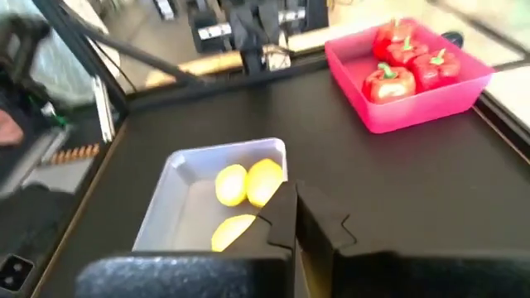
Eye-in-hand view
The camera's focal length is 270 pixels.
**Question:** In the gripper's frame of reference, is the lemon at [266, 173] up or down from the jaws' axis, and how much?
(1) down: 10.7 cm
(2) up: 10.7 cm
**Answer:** 1

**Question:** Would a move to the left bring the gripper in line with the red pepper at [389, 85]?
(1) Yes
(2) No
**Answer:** 2

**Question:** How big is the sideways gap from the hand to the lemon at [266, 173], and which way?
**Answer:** Left: 0.9 cm

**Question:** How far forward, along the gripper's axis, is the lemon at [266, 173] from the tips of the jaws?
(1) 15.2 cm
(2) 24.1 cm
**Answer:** 2

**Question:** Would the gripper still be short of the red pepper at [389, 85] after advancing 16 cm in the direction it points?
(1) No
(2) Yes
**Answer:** 2

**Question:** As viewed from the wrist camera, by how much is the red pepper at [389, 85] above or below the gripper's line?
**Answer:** Up: 0.3 cm

